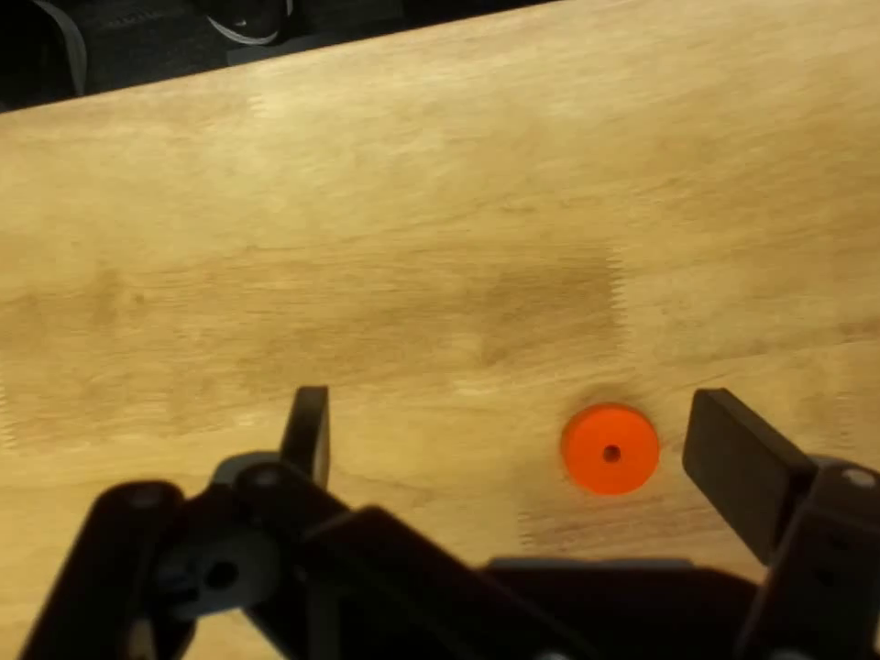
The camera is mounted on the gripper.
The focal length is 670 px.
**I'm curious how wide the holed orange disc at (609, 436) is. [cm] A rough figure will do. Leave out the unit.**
4

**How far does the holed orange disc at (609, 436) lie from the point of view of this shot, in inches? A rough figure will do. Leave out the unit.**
11

